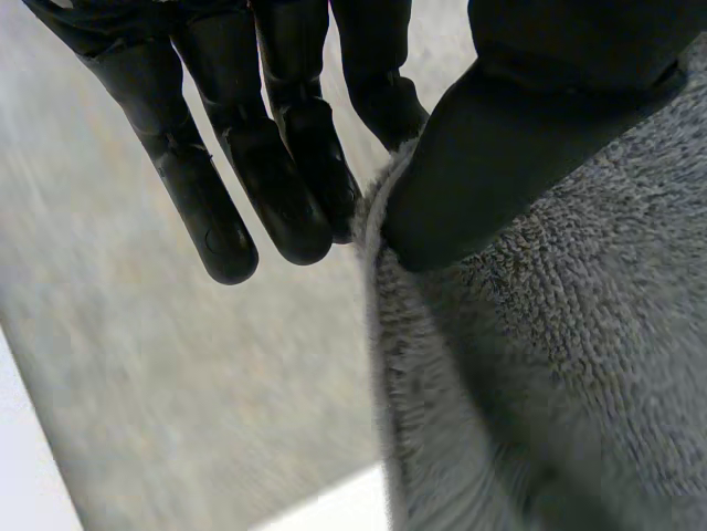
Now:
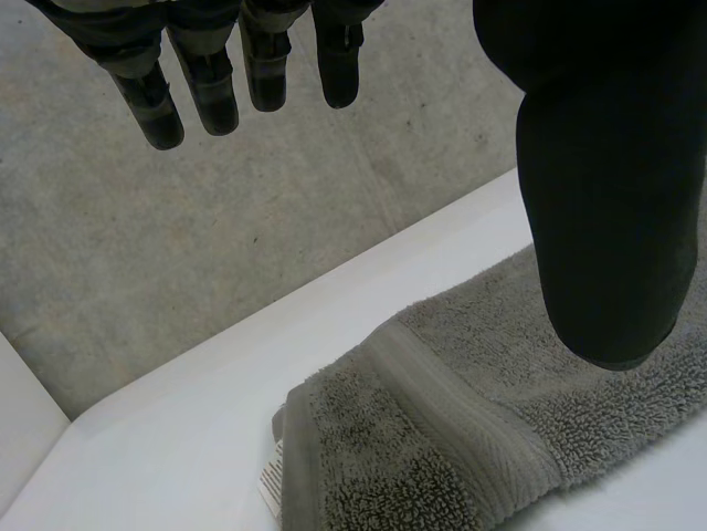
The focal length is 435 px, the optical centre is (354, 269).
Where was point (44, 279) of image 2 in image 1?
[121, 446]
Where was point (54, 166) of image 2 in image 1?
[149, 337]
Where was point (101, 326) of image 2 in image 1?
[165, 500]
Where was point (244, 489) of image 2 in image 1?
out of view
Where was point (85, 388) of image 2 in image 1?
out of view
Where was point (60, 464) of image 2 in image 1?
out of view
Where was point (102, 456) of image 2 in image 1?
out of view
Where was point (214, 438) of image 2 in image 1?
out of view
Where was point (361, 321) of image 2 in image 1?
out of view
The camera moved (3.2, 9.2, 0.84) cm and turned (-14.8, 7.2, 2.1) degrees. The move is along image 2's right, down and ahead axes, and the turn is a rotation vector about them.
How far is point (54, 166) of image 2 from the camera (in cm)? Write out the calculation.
Same point in image 1: (149, 337)
Lens distortion: small
With the camera's turn undone = (149, 337) rotated by (14.8, -7.2, -2.1) degrees = (81, 234)
Disparity in y = 234 − 166 = 68 px
Pixels from centre = 234 − 269 = -35 px
Depth = (focal length × move down − pixels from centre × move ahead) ÷ disparity = (435 × 9.2 − (-35) × 0.84) ÷ 68 = (4002 − (-29.4)) ÷ 68 = 4031.4 ÷ 68 = 59.3 cm
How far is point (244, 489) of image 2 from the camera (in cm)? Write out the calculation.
Same point in image 1: out of view, so can't triangulate
Estimated depth ≈ 26.5 cm
